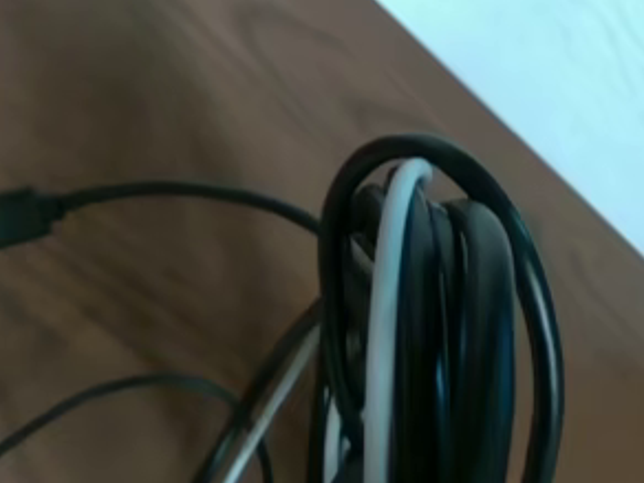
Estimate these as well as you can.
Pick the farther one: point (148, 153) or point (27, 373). Point (148, 153)
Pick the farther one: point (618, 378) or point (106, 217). Point (618, 378)
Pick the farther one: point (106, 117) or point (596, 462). Point (596, 462)
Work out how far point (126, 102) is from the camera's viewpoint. 17.0 inches
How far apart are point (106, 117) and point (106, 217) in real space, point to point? 2.3 inches
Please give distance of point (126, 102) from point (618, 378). 21.9 inches
